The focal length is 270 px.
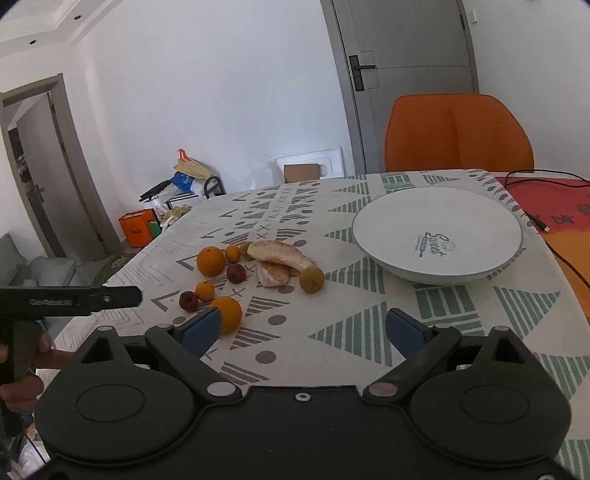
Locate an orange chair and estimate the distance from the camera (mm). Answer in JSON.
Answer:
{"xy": [457, 133], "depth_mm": 685}

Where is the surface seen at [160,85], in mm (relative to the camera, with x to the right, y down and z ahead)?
(-1097, -1217, 1655)

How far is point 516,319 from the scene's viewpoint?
0.188m

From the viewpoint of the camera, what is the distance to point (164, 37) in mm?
1432

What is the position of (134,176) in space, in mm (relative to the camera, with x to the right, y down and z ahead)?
(-1559, -624, 2141)

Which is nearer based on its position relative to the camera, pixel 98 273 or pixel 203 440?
pixel 203 440

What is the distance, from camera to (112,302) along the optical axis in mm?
180

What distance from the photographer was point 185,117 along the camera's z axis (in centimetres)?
177.3

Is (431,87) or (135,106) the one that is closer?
(431,87)

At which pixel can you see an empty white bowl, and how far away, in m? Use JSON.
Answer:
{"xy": [475, 221], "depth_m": 0.306}

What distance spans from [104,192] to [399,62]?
2.712 metres

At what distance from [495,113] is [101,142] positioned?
295.5cm

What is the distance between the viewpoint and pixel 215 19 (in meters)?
1.333

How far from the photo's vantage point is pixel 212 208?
0.608 meters

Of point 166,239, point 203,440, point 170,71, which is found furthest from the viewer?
point 170,71

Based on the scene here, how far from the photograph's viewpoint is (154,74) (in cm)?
160.4

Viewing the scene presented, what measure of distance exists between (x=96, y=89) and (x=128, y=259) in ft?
5.556

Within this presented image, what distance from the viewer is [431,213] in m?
0.348

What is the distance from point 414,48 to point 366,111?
1.722 ft
